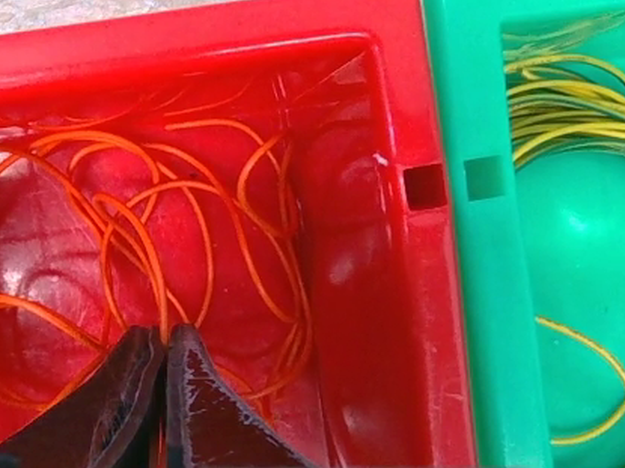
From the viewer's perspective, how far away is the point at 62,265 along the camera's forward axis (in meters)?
0.170

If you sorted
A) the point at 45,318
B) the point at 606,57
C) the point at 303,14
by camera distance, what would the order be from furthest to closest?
the point at 606,57 > the point at 45,318 > the point at 303,14

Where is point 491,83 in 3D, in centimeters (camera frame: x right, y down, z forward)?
(2.8, -2.5, 11.2)

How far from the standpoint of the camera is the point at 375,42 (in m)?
0.108

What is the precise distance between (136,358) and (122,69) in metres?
0.051

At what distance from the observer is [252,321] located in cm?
18.2

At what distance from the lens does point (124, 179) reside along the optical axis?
17.1 centimetres

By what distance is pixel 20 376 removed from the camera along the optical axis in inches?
6.65

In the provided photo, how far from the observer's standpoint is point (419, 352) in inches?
4.51

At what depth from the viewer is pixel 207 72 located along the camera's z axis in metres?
0.107

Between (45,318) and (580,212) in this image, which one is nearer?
(45,318)

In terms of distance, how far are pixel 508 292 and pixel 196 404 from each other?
5.6 centimetres

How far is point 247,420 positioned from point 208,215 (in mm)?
96

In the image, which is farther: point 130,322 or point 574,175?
point 574,175

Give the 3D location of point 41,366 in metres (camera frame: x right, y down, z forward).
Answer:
(-0.076, 0.037, 0.170)

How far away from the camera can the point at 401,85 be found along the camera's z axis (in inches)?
4.32

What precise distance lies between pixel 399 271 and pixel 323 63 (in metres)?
0.039

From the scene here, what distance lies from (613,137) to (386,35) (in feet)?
0.351

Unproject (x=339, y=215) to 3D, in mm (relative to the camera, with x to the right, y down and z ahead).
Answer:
(5, -4, 144)

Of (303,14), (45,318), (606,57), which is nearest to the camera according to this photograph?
(303,14)

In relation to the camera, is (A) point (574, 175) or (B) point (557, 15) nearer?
(B) point (557, 15)

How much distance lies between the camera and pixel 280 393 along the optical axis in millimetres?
184

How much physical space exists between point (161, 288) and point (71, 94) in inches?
3.17
